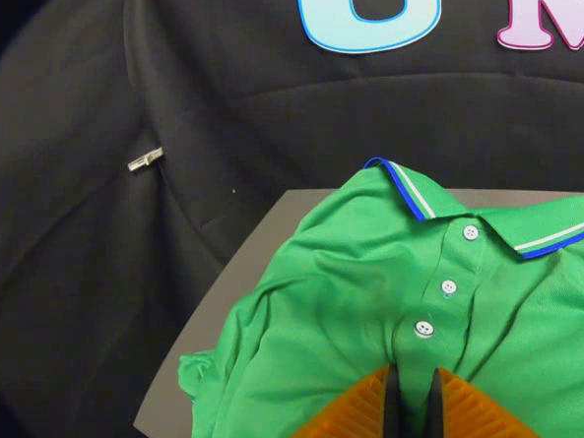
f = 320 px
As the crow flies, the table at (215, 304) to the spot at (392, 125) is 59 centimetres.
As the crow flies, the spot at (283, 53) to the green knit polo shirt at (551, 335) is 72 centimetres.
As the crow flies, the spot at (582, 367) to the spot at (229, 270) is 25 centimetres.
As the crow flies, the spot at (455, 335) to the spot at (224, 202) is 87 centimetres.
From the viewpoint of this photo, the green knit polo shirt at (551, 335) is 10 centimetres away.
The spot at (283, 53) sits 62 centimetres from the camera.
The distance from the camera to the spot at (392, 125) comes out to 66 centimetres.
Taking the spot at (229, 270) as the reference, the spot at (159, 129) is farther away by 54 centimetres.
